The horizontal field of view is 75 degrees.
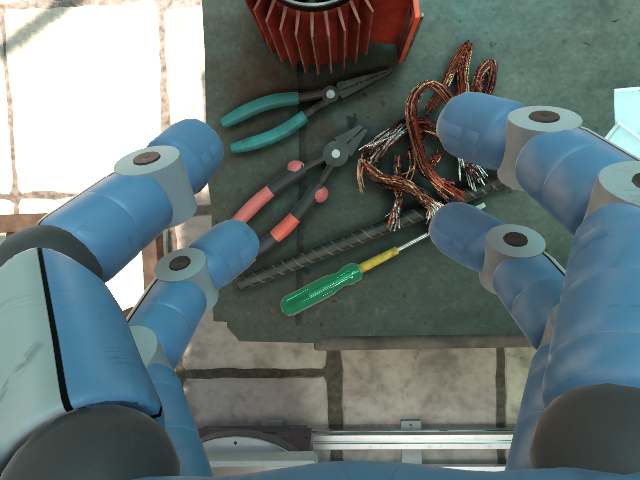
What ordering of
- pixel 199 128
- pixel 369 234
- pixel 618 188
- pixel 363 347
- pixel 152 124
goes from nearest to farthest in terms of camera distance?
pixel 618 188
pixel 199 128
pixel 369 234
pixel 363 347
pixel 152 124

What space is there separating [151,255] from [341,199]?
0.689 meters

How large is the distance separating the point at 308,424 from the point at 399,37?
1.155 meters

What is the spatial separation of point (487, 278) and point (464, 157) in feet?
0.124

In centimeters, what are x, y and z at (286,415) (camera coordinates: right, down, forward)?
(-10.1, 53.1, 125.6)

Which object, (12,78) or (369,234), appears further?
(12,78)

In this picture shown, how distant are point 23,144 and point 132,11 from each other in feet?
1.688

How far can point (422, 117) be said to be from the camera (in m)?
0.387

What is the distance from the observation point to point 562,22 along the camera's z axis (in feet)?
1.282

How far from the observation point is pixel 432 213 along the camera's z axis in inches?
15.16

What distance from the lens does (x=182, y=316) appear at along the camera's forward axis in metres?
0.115

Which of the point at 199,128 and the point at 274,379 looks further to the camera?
the point at 274,379

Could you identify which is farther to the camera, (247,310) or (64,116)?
(64,116)

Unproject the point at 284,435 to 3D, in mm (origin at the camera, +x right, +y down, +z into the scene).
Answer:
(-97, 533, 1130)

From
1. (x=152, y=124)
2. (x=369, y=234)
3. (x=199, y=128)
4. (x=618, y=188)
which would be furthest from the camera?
(x=152, y=124)

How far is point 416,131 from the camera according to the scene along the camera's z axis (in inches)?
14.37

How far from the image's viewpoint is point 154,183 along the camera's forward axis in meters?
0.097

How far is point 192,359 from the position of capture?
1260 millimetres

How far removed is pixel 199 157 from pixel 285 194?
30.1cm

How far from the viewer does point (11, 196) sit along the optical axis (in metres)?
1.264

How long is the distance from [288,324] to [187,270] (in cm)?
30.5

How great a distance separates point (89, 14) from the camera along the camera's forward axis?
1.215 m

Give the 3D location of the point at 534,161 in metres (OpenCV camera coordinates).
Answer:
(0.047, -0.017, 0.092)
